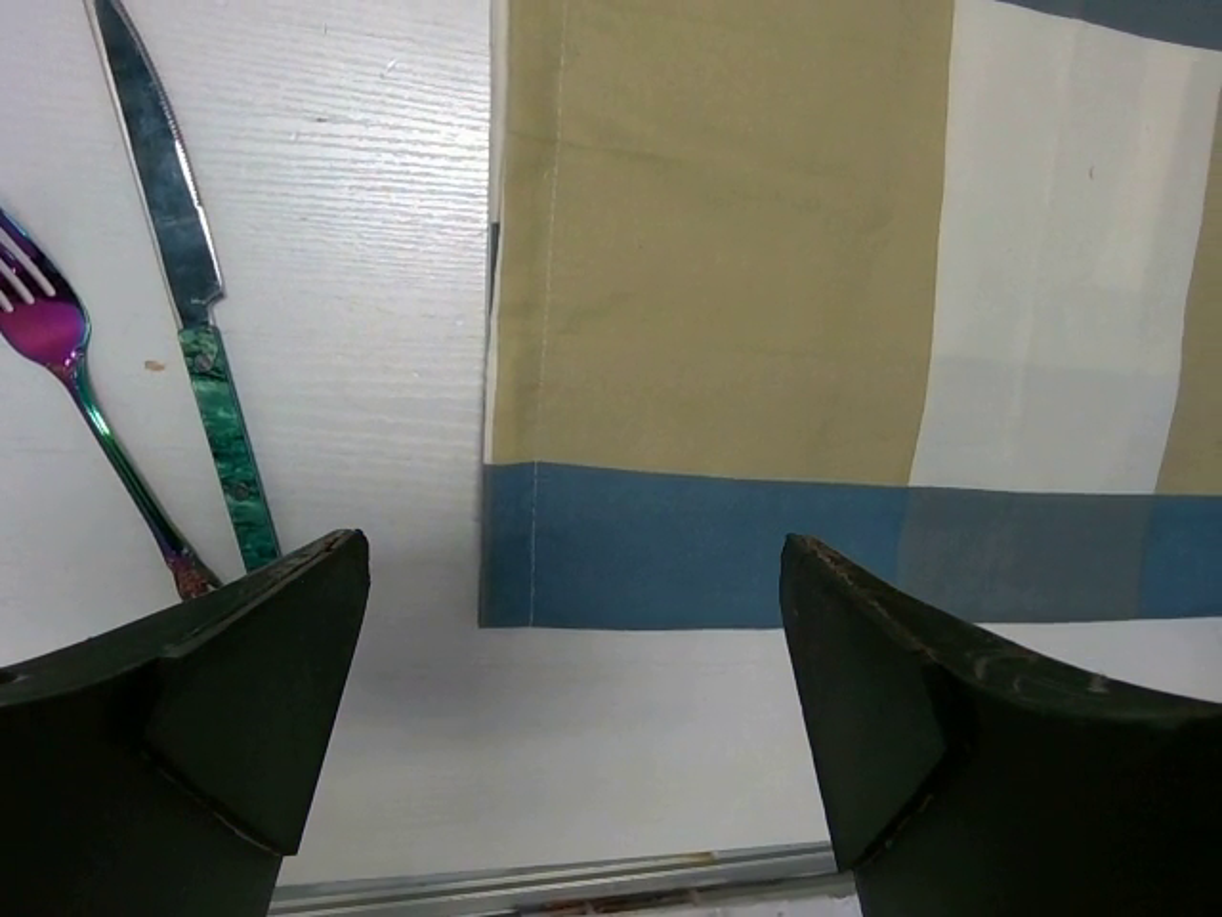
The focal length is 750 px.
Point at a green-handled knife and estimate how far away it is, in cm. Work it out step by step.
Pixel: (146, 115)
Edge pixels: (167, 285), (219, 271)
Span in the image = sqrt((219 - 167)**2 + (285 - 271)**2) = 54 px
Actual span ~ 1.8 cm
Depth = focal length * actual span / span in the image = 750 * 1.8 / 54 = 25.0 cm
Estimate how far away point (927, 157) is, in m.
0.298
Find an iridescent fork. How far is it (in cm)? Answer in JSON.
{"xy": [44, 319], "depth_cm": 24.5}
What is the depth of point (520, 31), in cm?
25.9
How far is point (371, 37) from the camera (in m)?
0.251
